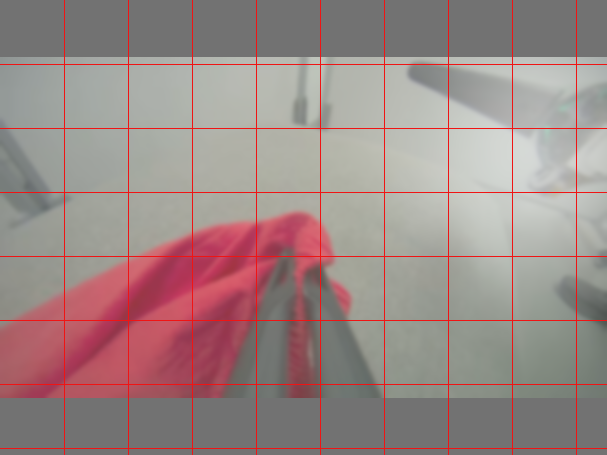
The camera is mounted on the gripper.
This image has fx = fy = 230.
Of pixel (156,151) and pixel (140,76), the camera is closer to pixel (140,76).
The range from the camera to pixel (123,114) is 20.1 inches.
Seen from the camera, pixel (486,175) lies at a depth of 30.4 inches.
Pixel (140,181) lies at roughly 11.9 inches from the camera.
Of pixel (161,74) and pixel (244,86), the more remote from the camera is pixel (244,86).
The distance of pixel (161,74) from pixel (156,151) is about 7.3 inches.
